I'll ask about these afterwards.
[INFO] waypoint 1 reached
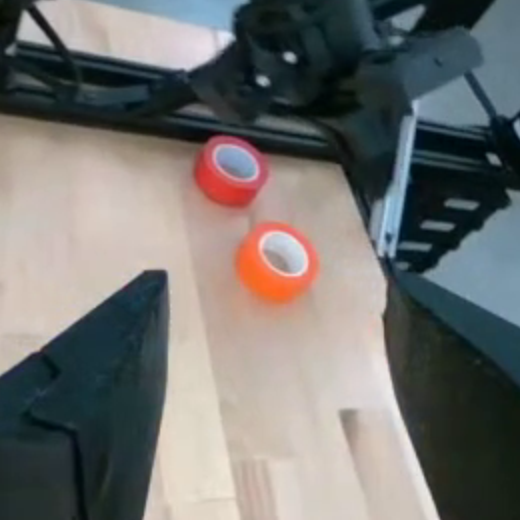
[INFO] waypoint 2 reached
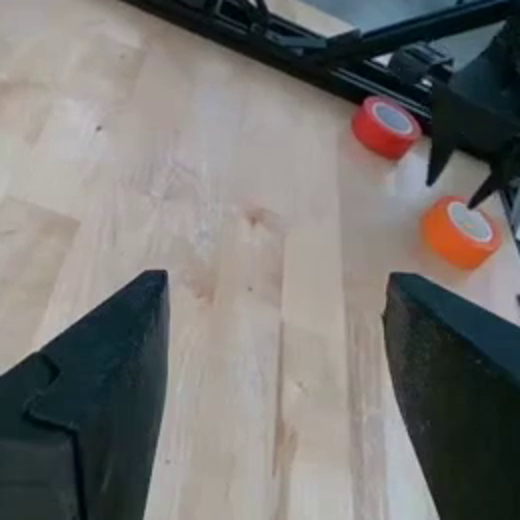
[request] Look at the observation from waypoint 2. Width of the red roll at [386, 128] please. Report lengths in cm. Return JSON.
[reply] {"value_cm": 6.3}
